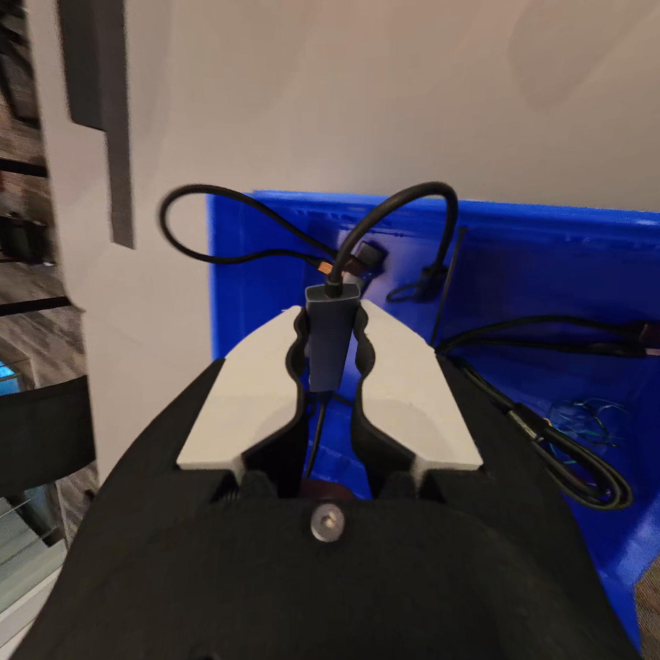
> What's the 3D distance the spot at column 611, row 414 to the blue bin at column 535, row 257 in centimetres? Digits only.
12.1
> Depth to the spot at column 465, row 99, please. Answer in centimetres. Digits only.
18.3
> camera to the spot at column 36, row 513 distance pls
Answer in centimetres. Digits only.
351.8
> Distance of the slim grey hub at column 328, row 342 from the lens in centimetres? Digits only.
13.2
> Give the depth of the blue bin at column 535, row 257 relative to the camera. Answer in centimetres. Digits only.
18.8
